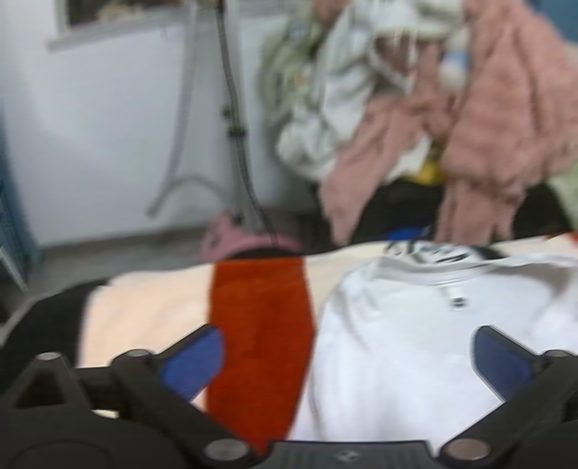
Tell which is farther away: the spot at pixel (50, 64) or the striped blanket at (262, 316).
the spot at pixel (50, 64)
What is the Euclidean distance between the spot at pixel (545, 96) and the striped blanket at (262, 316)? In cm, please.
about 85.8 cm
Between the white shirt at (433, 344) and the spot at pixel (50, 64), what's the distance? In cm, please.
about 143.7 cm
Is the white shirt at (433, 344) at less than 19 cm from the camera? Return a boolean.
false
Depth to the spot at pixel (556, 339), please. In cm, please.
about 26.3 cm
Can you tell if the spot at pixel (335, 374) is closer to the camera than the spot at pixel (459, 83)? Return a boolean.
true
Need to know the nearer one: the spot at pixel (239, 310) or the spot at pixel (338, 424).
the spot at pixel (338, 424)
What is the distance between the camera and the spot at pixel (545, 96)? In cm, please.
about 77.8 cm
